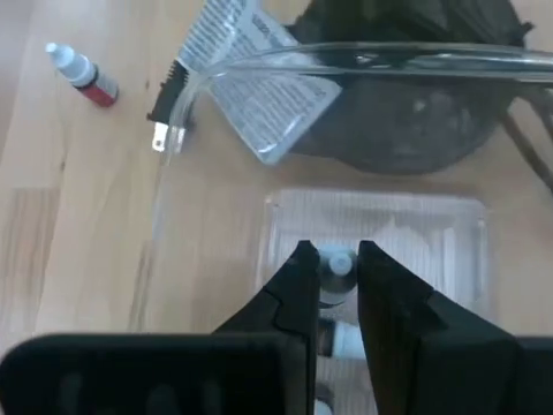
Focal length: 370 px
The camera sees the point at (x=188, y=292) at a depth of 216 mm.
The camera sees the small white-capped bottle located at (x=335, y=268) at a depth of 101 mm.
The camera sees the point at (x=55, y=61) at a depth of 215 mm.
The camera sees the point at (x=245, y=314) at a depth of 67 mm.
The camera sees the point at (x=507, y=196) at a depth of 199 mm.
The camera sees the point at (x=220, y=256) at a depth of 218 mm.
